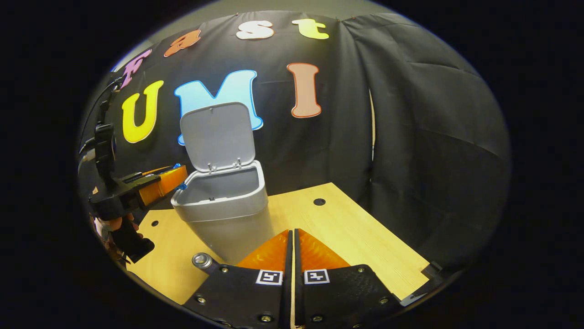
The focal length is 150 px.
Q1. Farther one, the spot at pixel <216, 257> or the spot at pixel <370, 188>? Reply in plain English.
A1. For the spot at pixel <216, 257> versus the spot at pixel <370, 188>, the deeper object is the spot at pixel <370, 188>.

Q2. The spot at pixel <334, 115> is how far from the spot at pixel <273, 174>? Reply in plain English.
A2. Measured in 3D, the distance from the spot at pixel <273, 174> to the spot at pixel <334, 115> is 41.6 cm.

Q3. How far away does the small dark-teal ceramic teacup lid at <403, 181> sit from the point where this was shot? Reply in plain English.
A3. I can't tell, because I don't see any small dark-teal ceramic teacup lid.

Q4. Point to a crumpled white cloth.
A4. I can't find the crumpled white cloth in this picture.

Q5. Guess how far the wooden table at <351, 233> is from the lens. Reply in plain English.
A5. The distance between the lens and the wooden table at <351, 233> is 40.2 cm.

